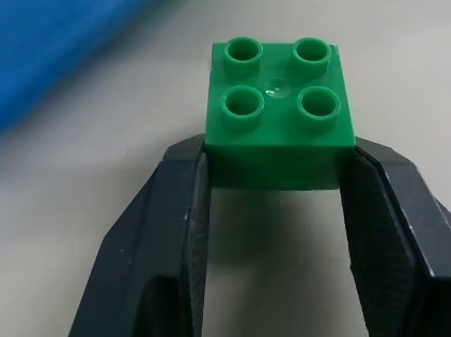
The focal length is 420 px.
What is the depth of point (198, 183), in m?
0.077
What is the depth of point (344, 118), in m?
0.092
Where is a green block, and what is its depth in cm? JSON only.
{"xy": [277, 113], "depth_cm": 9.3}
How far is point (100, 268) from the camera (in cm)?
6.3
